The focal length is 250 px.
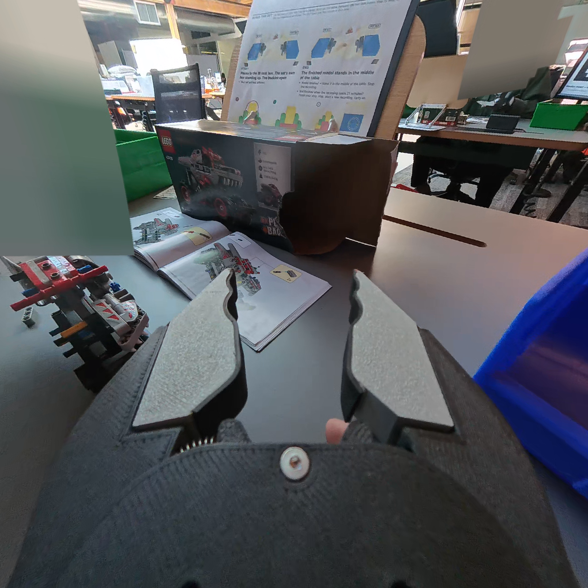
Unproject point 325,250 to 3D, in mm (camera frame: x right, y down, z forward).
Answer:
(44, -61, 342)

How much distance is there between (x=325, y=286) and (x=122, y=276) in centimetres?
26.2

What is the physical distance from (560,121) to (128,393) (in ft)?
6.62

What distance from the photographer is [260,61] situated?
42.8 centimetres

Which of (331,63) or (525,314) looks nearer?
(525,314)

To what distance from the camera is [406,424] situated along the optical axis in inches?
2.41

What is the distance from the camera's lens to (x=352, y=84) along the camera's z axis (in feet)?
1.18

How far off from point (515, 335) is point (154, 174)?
65.2cm

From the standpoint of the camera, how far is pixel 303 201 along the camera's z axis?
34.3 centimetres

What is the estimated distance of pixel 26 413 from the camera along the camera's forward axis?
18.9 centimetres

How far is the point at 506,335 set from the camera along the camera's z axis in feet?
0.45

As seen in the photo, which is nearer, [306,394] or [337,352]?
[306,394]

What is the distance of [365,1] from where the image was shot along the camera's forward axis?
0.34 metres

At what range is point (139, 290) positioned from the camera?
300 mm

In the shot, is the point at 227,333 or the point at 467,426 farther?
the point at 227,333

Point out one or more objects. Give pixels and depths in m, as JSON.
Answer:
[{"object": "blue bin", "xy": [540, 366], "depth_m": 0.218}, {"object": "dark table", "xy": [413, 302], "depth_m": 0.281}, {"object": "open instruction booklet", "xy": [280, 295], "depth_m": 0.291}, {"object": "instruction sheet", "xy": [318, 63], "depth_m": 0.379}]

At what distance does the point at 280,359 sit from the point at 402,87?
1.265 feet

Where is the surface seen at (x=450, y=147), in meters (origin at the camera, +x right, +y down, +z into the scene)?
(0.862, -0.808, 1.363)
